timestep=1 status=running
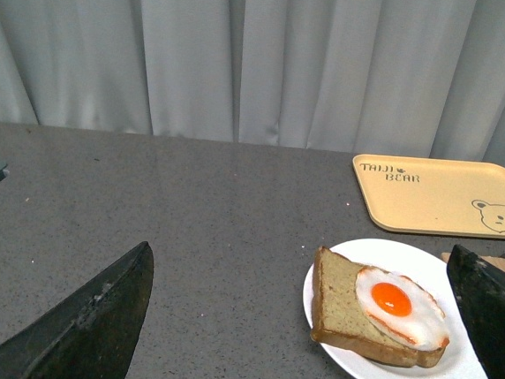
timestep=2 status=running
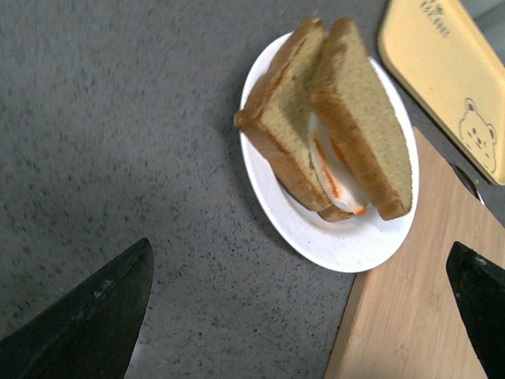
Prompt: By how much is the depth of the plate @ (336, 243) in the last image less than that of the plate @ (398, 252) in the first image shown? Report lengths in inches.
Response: 7.3

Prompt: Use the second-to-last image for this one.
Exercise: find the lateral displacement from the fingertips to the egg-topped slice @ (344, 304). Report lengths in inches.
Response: right 2.8

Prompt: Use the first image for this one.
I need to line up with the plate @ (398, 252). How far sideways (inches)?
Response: right 6.4

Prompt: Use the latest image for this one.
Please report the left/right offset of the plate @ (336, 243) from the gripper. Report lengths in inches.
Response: right 1.8

